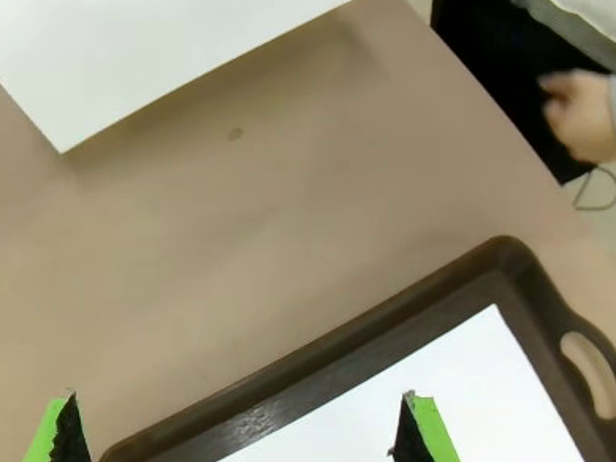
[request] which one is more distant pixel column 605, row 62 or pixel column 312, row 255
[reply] pixel column 605, row 62
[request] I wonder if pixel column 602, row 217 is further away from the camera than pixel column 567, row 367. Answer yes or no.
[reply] yes
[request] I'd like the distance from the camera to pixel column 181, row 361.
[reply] roughly 43.9 cm
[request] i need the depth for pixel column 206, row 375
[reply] roughly 43.6 cm
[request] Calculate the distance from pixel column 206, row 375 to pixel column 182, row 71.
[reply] roughly 23.8 cm
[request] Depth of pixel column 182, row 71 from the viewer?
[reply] roughly 41.8 cm
